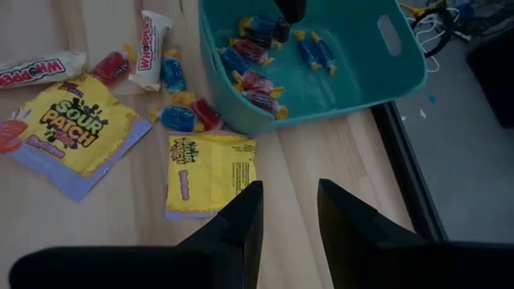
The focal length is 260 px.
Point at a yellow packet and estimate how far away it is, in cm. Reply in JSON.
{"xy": [211, 171], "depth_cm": 22.5}
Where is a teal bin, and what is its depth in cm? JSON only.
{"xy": [379, 75], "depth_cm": 29.1}
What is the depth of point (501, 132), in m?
1.76
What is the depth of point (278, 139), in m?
0.27
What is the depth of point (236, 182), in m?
0.23
